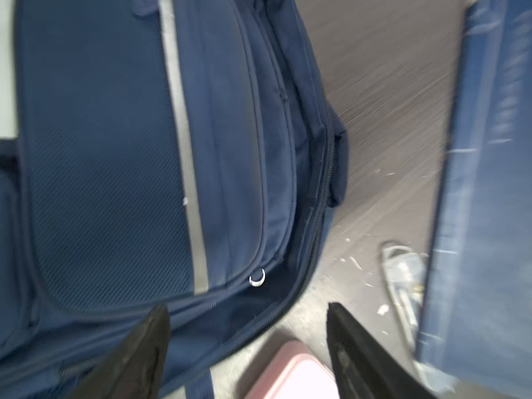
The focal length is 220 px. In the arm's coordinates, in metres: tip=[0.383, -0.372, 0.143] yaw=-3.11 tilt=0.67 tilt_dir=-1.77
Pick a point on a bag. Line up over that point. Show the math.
Bag: pixel (132, 136)
Where the gripper would land: (227, 288)
Error right in the picture ≈ -0.067 m
Error up in the picture ≈ 0.097 m
Picture right, in the arm's axes = (cos(yaw), sin(yaw)) = (cos(-3.11), sin(-3.11)) = (-1.000, -0.032)
Picture up, in the arm's axes = (-sin(yaw), cos(yaw)) = (0.032, -1.000)
Move = error right × picture right + error up × picture up = -0.067 × (-1.000, -0.032) + 0.097 × (0.032, -1.000) = (0.070, -0.095) m
Target = tip + move = (0.383, -0.372) + (0.070, -0.095) = (0.453, -0.467) m
Distance to move = √(0.070² + (-0.095)²) = 0.118 m
Lined up before the move (within 0.02 m)? 0.118 ≥ 0.02, so no
